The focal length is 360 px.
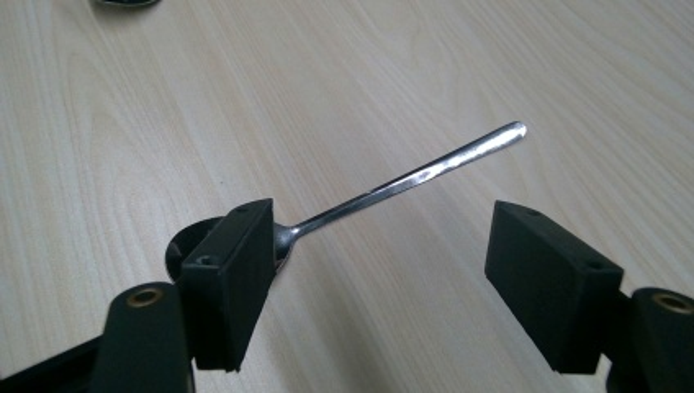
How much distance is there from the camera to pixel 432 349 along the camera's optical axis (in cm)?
14.8

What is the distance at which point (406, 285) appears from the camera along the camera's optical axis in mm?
157

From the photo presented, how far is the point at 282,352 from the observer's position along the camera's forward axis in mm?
144

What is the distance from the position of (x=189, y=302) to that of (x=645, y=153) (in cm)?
23.0

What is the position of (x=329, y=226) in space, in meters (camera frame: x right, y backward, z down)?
(-0.007, -0.164, 0.014)

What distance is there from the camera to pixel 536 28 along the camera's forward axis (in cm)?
21.7

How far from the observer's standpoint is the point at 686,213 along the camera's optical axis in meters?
0.177

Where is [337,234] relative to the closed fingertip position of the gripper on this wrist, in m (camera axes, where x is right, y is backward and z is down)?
(-0.012, -0.051, 0.009)

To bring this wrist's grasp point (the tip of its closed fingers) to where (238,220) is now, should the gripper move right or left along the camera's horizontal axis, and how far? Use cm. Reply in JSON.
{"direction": "left", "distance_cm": 3.5}

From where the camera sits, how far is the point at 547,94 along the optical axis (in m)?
0.199

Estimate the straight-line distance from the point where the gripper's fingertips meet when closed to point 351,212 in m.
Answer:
0.056

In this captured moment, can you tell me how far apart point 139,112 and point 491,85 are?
189 millimetres

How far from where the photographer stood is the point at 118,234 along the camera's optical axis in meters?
0.157

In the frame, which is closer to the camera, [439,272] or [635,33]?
[439,272]

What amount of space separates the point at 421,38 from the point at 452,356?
17.1 cm

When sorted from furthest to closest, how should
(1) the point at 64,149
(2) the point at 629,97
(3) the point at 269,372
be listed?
1. (2) the point at 629,97
2. (1) the point at 64,149
3. (3) the point at 269,372

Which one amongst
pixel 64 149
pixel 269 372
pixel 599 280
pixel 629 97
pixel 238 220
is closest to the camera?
pixel 599 280

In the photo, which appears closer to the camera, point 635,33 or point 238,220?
point 238,220

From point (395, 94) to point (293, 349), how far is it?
0.137m

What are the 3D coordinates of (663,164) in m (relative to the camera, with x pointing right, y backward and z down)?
(0.169, -0.187, -0.017)

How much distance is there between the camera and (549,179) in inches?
7.08

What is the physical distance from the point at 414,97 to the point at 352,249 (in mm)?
91

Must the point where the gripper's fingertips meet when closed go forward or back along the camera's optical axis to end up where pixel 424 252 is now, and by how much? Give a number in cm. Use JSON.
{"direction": "forward", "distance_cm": 5.0}

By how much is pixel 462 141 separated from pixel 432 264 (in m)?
0.067

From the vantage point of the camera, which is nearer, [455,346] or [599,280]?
[599,280]

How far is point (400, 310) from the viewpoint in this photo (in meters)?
0.153

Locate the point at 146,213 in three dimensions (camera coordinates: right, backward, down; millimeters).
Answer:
(-91, -161, 7)
